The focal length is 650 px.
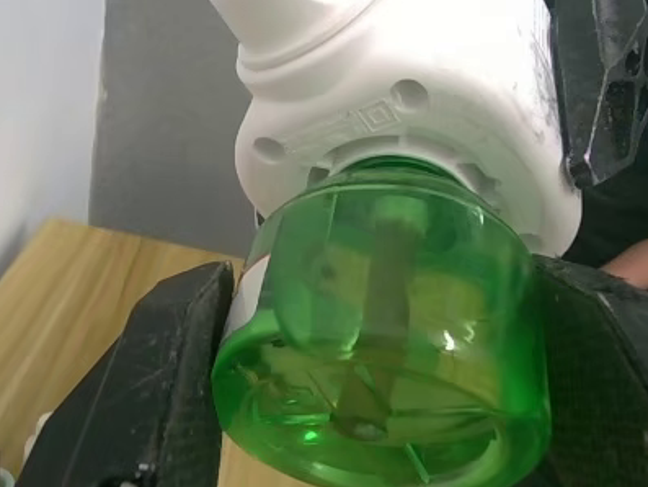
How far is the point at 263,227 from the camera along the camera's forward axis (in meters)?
0.092

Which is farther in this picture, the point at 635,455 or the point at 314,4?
the point at 314,4

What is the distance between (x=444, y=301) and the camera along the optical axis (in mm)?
77

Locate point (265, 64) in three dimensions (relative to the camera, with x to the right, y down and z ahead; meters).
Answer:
(-0.009, -0.028, 0.099)

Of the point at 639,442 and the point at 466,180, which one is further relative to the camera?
the point at 466,180

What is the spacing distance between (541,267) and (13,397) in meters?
0.399

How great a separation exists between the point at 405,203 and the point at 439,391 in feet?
0.081

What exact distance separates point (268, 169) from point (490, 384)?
5.6cm

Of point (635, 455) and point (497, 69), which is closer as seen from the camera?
point (635, 455)

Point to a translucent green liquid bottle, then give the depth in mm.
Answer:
(382, 332), 73 mm

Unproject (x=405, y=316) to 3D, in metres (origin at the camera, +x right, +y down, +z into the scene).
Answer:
(0.009, 0.008, 0.075)

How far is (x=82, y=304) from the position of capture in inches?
19.19

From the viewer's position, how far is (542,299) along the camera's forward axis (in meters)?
0.087

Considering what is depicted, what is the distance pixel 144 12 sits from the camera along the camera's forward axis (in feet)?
2.172

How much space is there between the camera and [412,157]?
0.098 metres

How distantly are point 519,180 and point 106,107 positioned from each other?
69.1 cm

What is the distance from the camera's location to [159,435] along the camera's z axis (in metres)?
0.061

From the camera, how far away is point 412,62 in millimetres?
90
